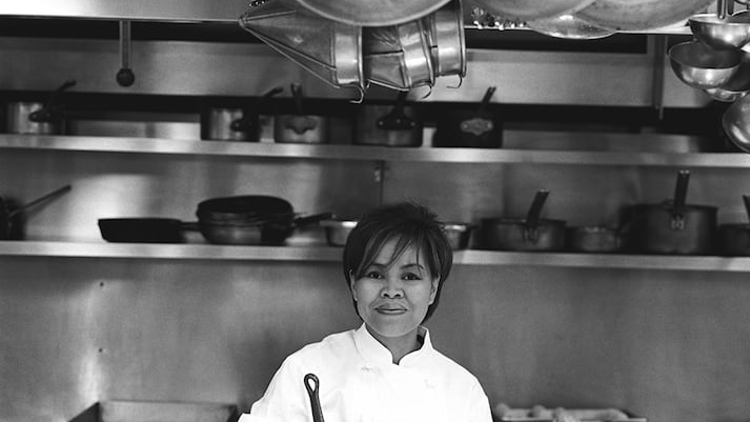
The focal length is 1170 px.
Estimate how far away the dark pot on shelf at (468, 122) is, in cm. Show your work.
Opposite edges: (434, 132), (502, 132)
Physical span ~ 22.9 cm
Apparent span = 502 - 434 = 68 px
Distance from the camera = focal length * physical span / apparent span = 1170 * 22.9 / 68 = 394.0 cm
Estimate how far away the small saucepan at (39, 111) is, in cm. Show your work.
Opposite edges: (4, 112), (74, 87)
Physical span ~ 24.8 cm
Apparent span = sqrt((74 - 4)**2 + (112 - 87)**2) = 74 px
Distance from the camera = focal length * physical span / apparent span = 1170 * 24.8 / 74 = 392.1 cm
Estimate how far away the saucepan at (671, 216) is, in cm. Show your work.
Opposite edges: (621, 212), (717, 212)
Physical span ~ 32.2 cm
Apparent span = 717 - 621 = 96 px
Distance from the camera = focal length * physical span / apparent span = 1170 * 32.2 / 96 = 392.4 cm
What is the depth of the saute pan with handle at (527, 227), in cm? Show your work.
Opposite edges: (480, 224), (566, 224)
Physical span ~ 28.8 cm
Apparent span = 566 - 480 = 86 px
Distance from the camera = focal length * physical span / apparent span = 1170 * 28.8 / 86 = 391.8 cm
